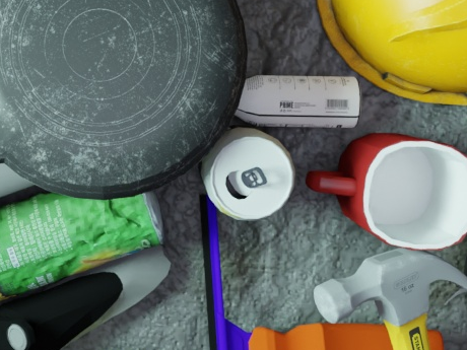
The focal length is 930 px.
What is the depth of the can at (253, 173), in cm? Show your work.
Edge pixels: (200, 173), (294, 173)
Physical span ~ 7.0 cm
Apparent span = 294 - 200 = 94 px
Distance from the camera = focal length * physical span / apparent span = 930 * 7.0 / 94 = 69.3 cm
